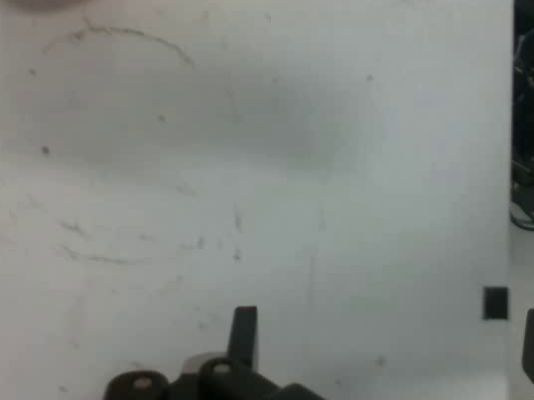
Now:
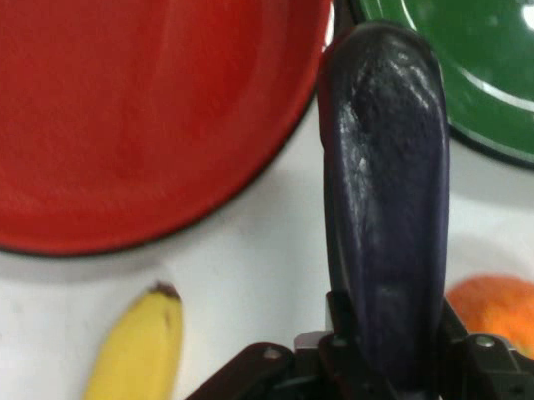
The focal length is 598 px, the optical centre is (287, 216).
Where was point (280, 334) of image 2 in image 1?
out of view
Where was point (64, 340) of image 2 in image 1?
out of view
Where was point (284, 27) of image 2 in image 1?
out of view
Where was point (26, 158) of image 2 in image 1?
out of view
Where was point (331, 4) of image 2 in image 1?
out of view
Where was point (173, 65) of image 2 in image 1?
out of view
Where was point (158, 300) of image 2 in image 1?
out of view
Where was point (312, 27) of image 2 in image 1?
out of view
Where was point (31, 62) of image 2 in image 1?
out of view
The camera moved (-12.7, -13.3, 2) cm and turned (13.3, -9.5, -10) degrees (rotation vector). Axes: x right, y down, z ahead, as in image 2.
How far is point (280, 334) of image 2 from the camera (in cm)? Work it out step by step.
In image 1: out of view, so can't triangulate
Depth by eye ≈ 29.1 cm
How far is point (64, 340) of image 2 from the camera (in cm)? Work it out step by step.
In image 1: out of view, so can't triangulate
Depth by eye ≈ 29.7 cm
